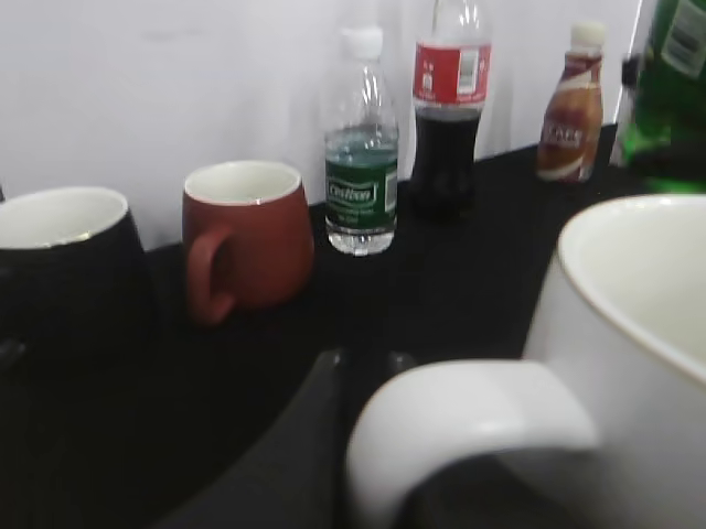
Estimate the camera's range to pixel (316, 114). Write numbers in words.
Twenty inches.
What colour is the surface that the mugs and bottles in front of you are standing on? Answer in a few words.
It is black
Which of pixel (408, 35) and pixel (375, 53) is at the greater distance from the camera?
Pixel (408, 35).
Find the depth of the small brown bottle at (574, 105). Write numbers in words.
Twenty inches.
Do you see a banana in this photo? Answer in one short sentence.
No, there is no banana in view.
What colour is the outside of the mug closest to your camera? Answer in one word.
White
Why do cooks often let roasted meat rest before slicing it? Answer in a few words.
To keep the juices in
